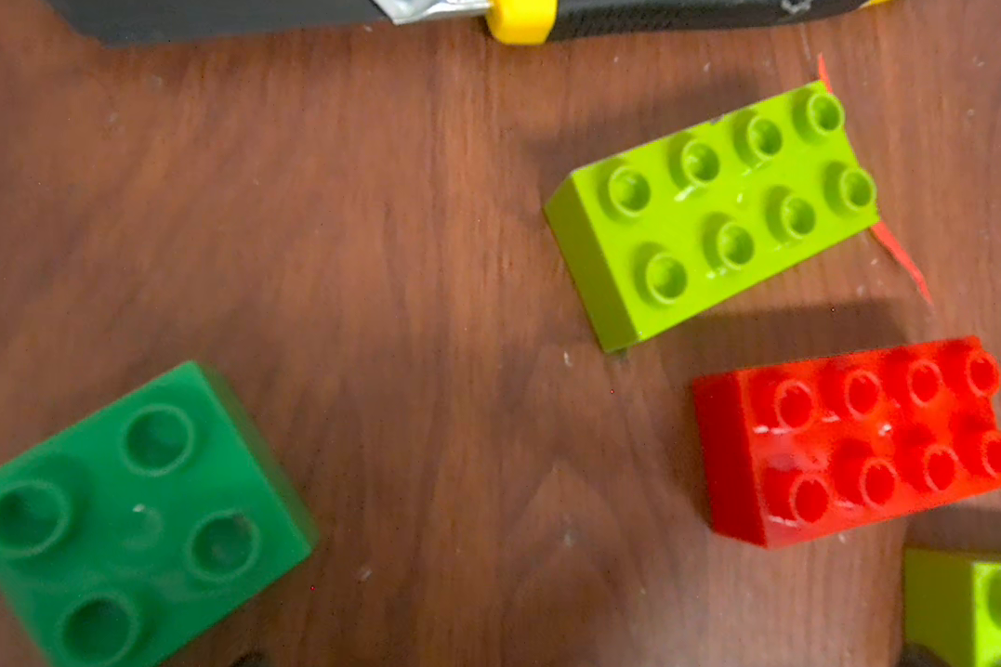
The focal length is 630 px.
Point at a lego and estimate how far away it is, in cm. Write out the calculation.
Location: (141, 522)
Opposite edges: (73, 425), (205, 629)
Apparent span = √((205 - 73)² + (629 - 425)²) = 243 px
Physical span ≈ 3.1 cm
Depth = focal length · physical span / apparent span = 630 · 3.1 / 243 = 8.0 cm
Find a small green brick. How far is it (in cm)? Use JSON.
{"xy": [699, 213], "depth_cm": 12.0}
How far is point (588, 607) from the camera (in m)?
0.120
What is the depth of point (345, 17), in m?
0.114
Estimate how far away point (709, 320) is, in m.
0.138
